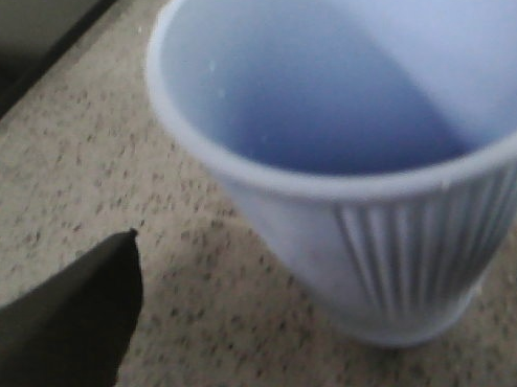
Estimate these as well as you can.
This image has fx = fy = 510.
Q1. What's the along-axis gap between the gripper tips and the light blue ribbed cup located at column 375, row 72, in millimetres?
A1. 42 millimetres

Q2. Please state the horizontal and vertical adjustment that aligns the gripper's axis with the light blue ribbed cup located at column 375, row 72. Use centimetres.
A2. 1.1 centimetres to the right, 3.4 centimetres up

